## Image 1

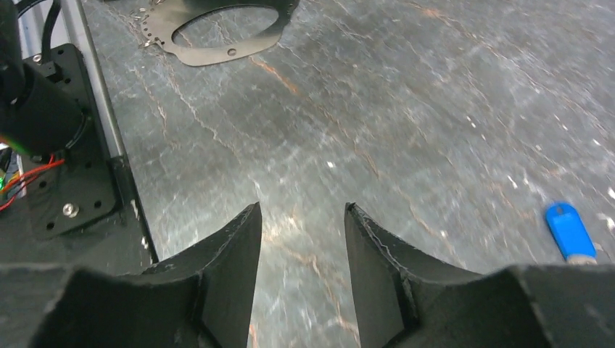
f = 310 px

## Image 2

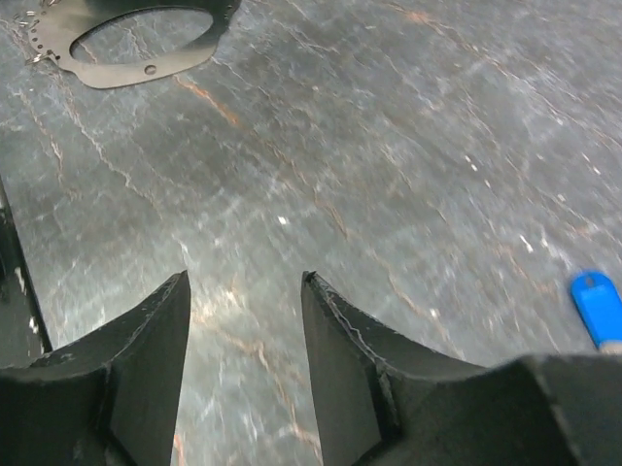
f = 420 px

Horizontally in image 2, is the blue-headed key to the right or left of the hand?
Right
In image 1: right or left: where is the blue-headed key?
Right
